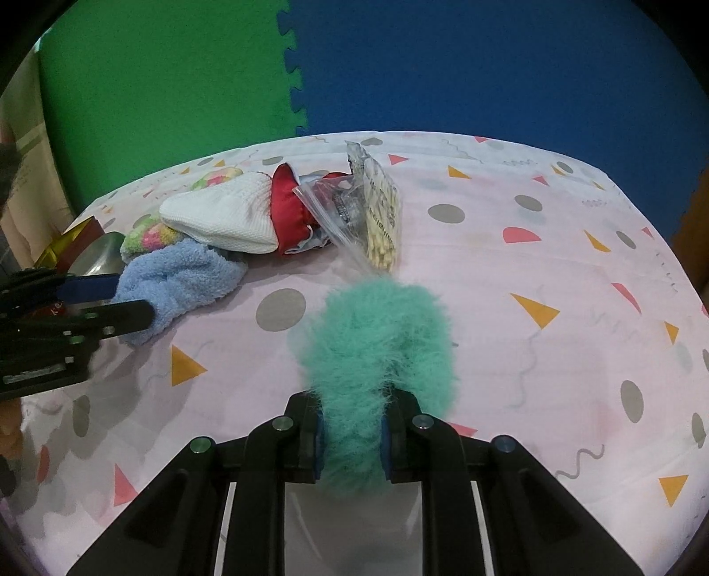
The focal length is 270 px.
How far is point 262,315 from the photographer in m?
0.159

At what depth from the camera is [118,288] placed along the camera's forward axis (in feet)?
0.461

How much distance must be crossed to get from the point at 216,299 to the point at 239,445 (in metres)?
0.125

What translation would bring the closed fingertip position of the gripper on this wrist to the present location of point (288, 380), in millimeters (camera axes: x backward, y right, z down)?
(-1, -34, 3)

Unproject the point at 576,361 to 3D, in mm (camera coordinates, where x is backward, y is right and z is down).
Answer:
(-117, 130, 35)

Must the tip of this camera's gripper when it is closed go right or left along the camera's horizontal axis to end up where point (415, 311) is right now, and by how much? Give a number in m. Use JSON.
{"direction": "right", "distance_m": 0.023}

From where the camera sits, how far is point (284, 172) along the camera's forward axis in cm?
16.5

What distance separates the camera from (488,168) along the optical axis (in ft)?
0.903

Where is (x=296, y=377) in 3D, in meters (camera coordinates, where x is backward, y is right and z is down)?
(-0.131, -0.028, 0.038)

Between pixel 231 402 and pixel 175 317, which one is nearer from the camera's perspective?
pixel 231 402

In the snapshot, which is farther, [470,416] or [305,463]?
[470,416]

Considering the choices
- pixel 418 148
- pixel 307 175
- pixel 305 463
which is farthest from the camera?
pixel 418 148

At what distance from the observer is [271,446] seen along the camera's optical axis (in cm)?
6.7

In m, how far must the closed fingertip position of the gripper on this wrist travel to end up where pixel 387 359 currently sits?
0.041

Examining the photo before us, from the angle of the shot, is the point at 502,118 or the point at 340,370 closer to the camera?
the point at 340,370

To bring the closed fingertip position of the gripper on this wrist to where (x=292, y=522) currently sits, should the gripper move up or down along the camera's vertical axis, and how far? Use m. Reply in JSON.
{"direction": "down", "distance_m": 0.057}

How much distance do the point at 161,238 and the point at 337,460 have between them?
174 millimetres

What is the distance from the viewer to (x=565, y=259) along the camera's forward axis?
0.169 metres

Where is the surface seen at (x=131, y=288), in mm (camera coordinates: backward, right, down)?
(-143, -153, -9)

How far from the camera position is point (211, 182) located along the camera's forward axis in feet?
0.704

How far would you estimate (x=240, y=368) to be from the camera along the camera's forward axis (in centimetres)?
13.6

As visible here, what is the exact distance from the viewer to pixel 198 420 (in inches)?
4.58

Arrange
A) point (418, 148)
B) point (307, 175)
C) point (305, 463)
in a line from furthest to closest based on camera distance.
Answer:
point (418, 148) → point (307, 175) → point (305, 463)

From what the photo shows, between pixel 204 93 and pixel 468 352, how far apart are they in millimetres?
557

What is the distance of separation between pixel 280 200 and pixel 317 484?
15.5 centimetres

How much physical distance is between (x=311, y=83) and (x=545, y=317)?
1.468 ft

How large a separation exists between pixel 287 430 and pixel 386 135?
1.339 ft
